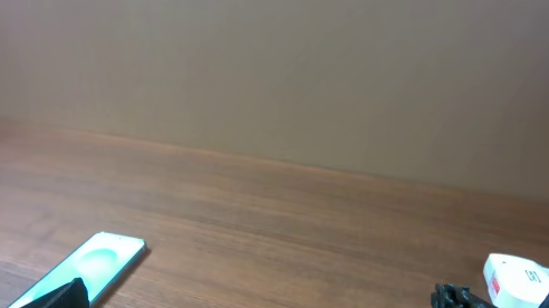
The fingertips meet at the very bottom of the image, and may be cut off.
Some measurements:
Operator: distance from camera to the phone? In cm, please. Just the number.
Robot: 39.2
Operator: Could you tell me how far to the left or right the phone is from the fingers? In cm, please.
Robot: left by 17.2
